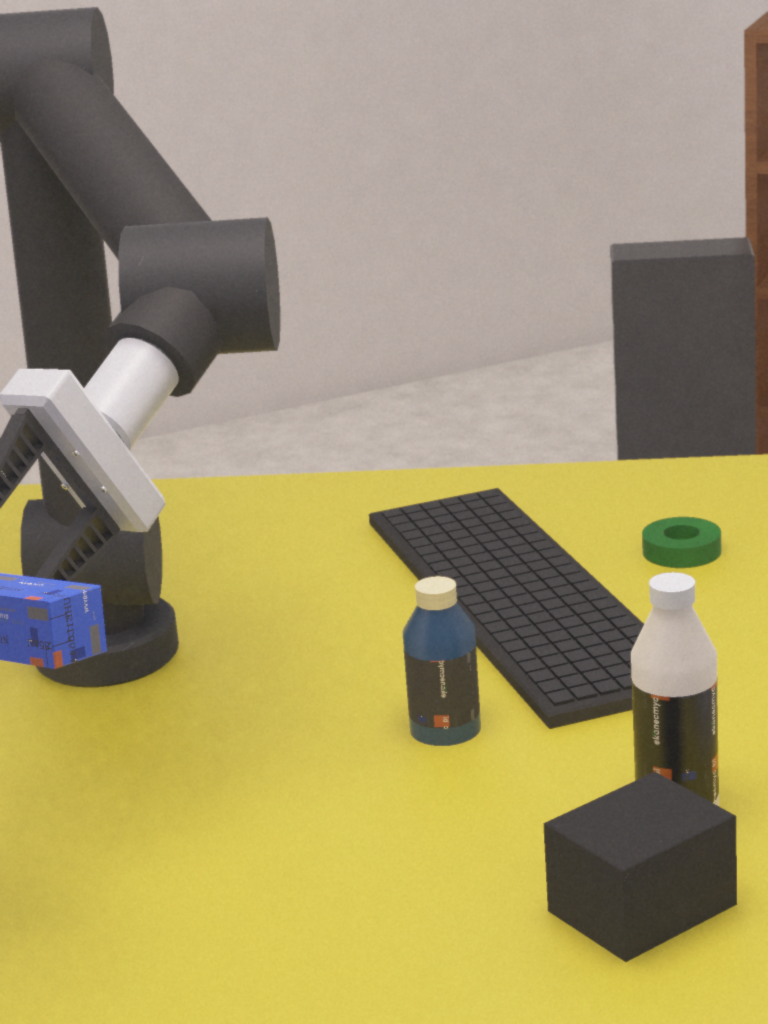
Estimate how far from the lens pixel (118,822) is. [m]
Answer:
Close to 1.52 meters.
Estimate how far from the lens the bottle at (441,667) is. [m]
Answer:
Close to 1.56 meters.
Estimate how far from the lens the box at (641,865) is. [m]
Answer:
Close to 1.30 meters.
